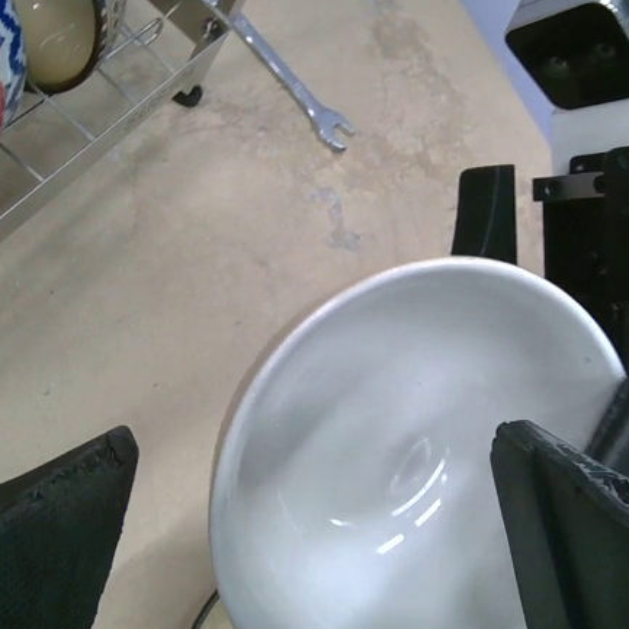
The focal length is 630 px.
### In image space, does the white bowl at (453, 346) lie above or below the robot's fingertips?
Above.

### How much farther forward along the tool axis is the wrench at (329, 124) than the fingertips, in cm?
Approximately 37.8 cm.

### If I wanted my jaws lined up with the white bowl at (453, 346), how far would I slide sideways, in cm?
3.4 cm right.

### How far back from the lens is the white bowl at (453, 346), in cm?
Approximately 16.9 cm.

